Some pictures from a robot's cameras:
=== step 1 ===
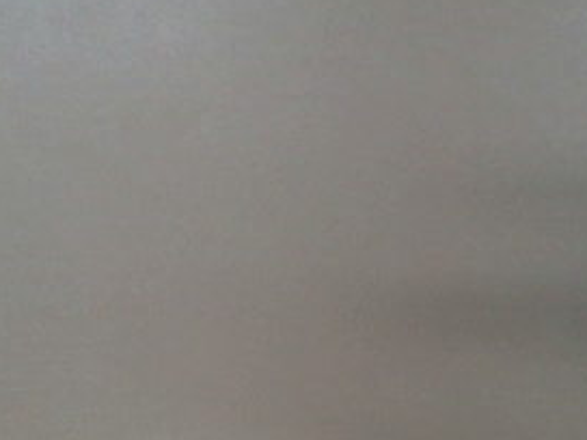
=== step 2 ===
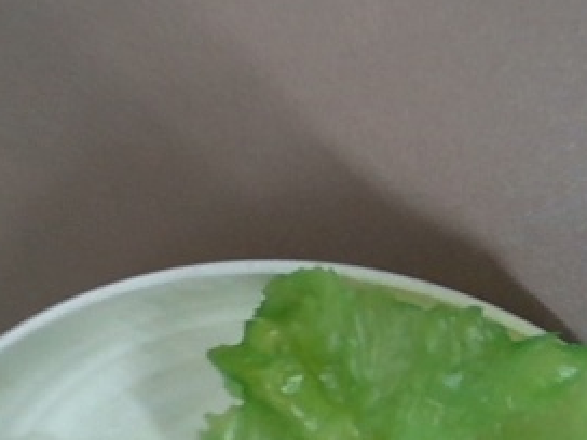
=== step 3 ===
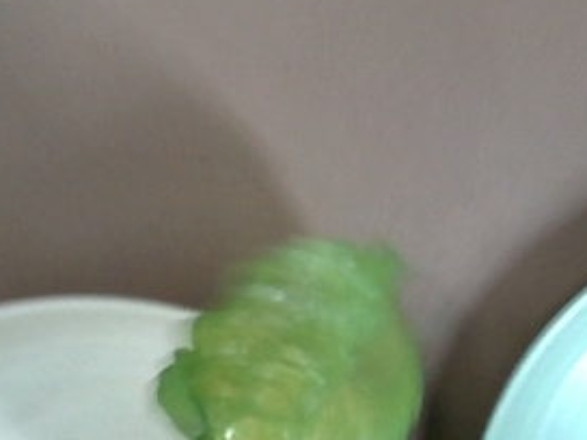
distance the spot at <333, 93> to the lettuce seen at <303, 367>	9.7 centimeters
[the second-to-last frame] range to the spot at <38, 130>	20.6 centimeters
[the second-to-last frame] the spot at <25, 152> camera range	20.8 centimeters
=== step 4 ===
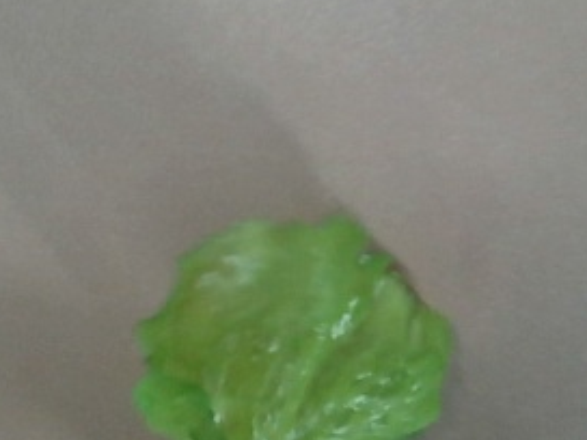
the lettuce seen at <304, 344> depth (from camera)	19.2 centimeters
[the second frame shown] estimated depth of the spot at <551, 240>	19.8 centimeters
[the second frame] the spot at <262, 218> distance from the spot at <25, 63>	6.9 centimeters
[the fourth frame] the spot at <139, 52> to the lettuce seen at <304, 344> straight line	9.3 centimeters
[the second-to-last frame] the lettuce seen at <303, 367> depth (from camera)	20.1 centimeters
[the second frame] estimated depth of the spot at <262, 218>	20.5 centimeters
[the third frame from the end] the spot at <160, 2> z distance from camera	19.5 centimeters
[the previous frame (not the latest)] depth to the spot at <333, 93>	26.2 centimeters
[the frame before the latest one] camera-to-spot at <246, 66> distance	25.9 centimeters
